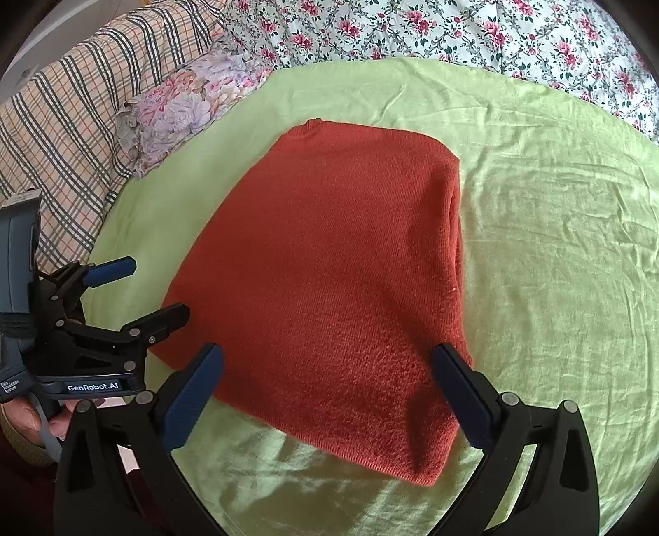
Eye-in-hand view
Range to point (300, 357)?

I'd say 13.8 cm.

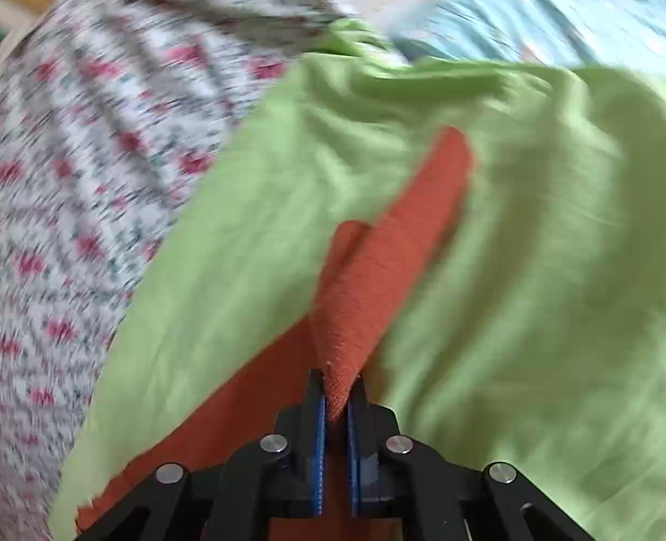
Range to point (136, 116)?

I'd say 36.6 cm.

